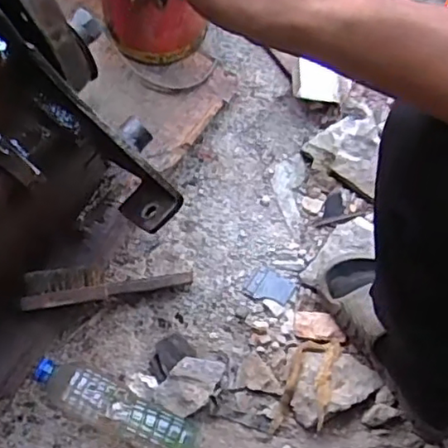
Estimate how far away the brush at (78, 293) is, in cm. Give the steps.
Edge pixels: (20, 297), (192, 273)
True span across the view ≈ 24.0 cm
Span in the image = sqrt((192 - 20)^2 + (297 - 273)^2) = 174 px
Focal length ≈ 600 px
Depth = focal length * true span / span in the image = 600 * 24.0 / 174 = 82.8 cm
